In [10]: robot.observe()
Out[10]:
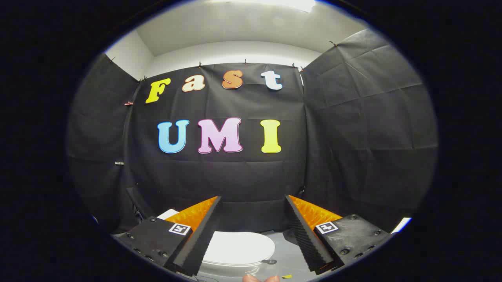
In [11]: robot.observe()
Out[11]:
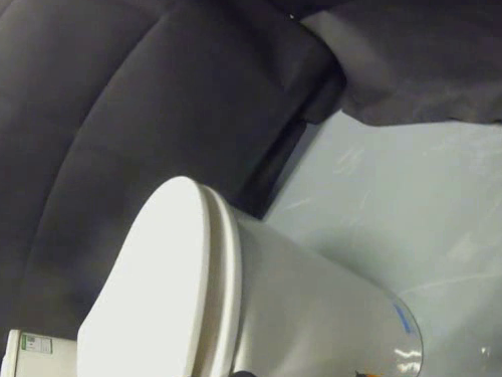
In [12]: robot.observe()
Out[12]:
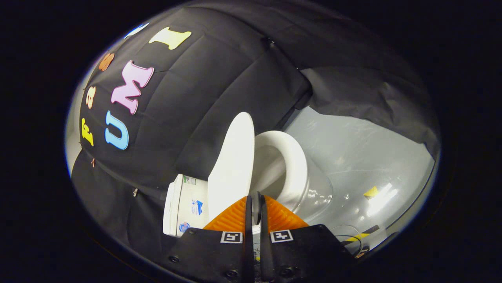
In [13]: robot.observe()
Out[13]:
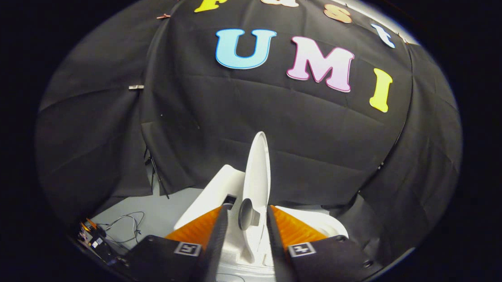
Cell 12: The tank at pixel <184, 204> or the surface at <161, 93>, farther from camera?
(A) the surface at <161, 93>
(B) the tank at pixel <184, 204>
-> A
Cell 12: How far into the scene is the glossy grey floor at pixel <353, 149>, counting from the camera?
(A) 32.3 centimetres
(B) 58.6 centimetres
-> B
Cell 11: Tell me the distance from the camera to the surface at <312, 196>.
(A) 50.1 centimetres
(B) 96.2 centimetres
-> B
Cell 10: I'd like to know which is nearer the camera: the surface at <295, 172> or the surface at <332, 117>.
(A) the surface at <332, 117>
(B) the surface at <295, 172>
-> A
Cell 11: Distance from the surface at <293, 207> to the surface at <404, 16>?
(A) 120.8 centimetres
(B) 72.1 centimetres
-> B
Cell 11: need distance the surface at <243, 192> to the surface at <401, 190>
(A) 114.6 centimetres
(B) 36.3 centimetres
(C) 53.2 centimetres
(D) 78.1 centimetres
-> C
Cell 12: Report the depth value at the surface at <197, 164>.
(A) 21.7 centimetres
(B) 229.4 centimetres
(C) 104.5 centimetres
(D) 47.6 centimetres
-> C
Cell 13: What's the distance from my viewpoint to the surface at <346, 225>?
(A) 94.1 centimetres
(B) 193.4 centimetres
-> A
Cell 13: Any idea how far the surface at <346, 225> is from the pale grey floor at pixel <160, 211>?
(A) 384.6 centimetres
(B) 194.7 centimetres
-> B
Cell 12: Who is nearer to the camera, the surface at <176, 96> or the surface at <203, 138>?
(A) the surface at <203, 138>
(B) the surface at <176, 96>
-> B
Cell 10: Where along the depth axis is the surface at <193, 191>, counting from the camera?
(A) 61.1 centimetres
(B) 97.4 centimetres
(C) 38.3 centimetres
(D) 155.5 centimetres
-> B
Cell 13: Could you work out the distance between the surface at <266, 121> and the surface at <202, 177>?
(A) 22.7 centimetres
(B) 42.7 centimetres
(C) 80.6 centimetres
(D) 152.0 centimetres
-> C
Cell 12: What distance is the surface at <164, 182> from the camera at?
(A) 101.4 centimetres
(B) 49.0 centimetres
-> A
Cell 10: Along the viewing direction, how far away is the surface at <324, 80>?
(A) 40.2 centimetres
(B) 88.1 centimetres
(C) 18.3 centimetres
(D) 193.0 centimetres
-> B
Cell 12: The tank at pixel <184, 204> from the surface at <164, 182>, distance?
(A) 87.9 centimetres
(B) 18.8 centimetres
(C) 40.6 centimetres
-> A
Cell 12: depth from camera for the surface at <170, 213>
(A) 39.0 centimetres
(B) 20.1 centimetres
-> A
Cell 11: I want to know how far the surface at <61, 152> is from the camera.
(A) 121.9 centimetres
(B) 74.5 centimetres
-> B
